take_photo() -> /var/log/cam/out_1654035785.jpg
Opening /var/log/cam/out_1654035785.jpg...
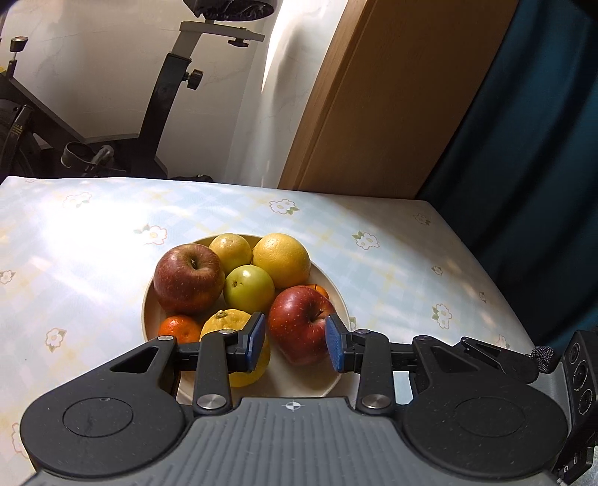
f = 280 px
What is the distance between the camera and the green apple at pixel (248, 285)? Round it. Roughly 9 inches from the viewpoint.
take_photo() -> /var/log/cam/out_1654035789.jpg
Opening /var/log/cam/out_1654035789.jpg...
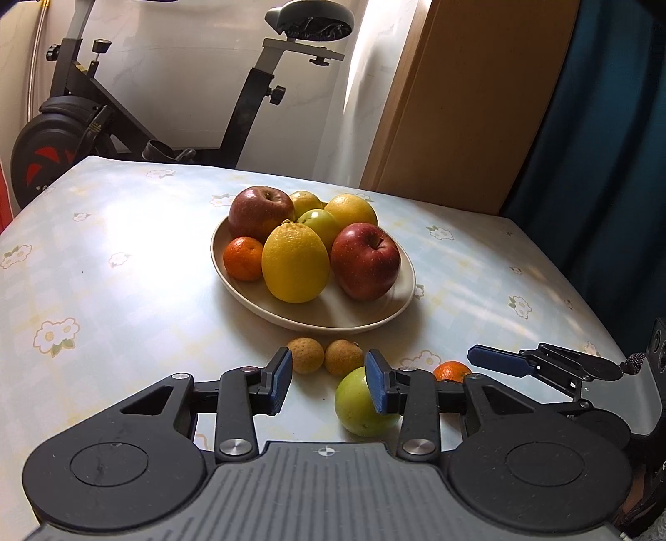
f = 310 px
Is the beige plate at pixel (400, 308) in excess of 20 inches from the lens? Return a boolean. False
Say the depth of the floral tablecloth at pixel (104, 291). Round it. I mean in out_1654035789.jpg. Approximately 9 inches.
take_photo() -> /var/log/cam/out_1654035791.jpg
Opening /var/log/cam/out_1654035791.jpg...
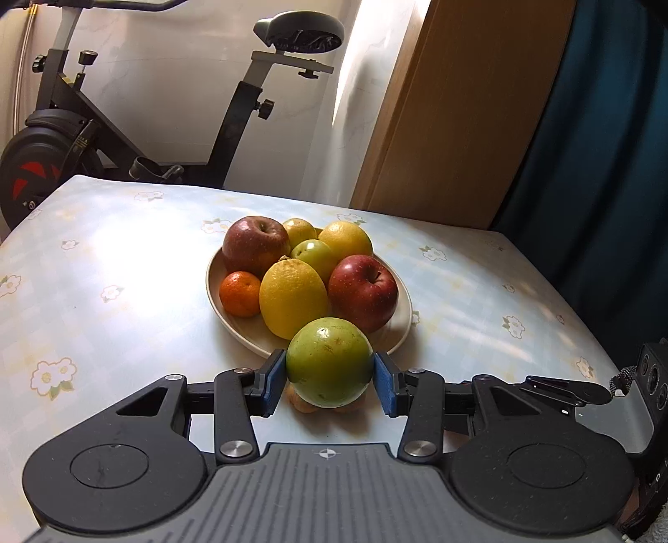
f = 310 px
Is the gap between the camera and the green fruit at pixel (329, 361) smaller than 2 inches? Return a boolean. False
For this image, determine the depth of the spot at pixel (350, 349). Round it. Approximately 5 inches.
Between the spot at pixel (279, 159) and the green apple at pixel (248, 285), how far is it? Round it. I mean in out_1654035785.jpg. Roughly 16 inches.
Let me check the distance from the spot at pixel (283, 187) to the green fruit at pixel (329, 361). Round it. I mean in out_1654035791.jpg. Best guess: 42 inches.
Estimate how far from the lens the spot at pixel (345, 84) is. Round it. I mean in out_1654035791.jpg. 28 inches or so.
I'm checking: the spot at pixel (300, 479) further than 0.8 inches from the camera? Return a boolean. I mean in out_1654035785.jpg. True
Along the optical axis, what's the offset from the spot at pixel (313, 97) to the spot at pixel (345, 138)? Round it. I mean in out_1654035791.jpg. Approximately -9 inches.
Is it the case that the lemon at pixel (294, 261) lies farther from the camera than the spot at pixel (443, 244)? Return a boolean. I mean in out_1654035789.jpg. False
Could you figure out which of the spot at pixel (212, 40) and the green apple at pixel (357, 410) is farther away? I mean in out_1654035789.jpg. I'd go with the spot at pixel (212, 40).
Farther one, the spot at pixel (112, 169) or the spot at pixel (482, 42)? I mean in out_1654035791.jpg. It's the spot at pixel (112, 169).
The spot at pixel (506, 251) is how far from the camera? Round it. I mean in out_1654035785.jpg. It's 19 inches away.
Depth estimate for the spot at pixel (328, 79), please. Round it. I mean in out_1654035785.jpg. It's roughly 14 inches from the lens.
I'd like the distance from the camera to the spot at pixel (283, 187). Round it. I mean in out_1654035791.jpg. 44 inches, roughly.
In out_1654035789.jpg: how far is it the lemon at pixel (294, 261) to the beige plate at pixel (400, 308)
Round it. approx 4 inches
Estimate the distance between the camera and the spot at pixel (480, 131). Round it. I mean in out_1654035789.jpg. I'd estimate 19 inches.
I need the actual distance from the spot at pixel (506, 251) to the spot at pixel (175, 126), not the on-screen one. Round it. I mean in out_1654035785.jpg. Roughly 42 inches.
